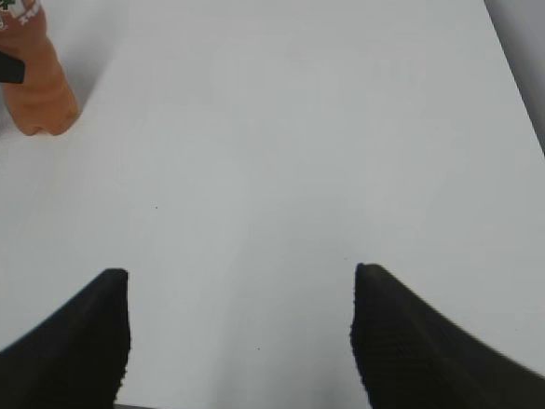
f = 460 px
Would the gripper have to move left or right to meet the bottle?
left

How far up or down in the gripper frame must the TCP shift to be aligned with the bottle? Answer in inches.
2.1 inches up

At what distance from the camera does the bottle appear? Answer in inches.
12.9 inches

